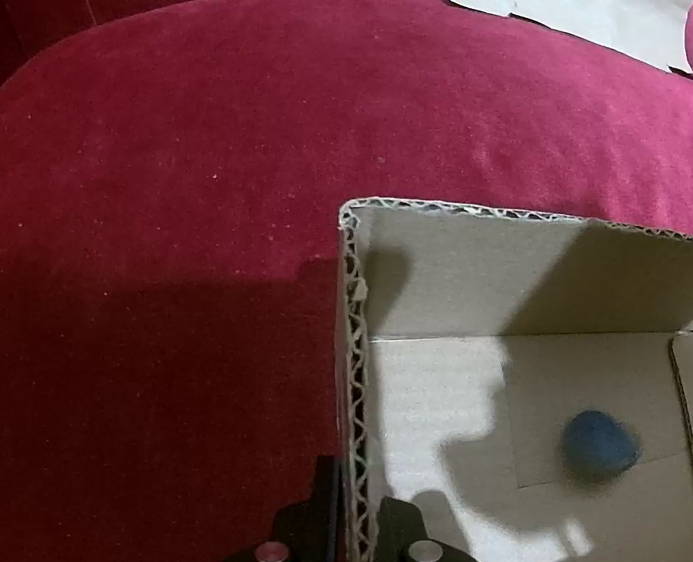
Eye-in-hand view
The actual distance between the surface at (133, 107) and the surface at (233, 513) is close to 215mm.
Checking the surface at (603, 43) against the surface at (543, 380), the one with less depth is the surface at (543, 380).
The distance of the surface at (543, 380) from the surface at (217, 72) is about 232mm.
The range from the camera to the surface at (133, 107) is 208mm.
Of the surface at (217, 72) and the surface at (233, 513), the one sitting further away is the surface at (217, 72).
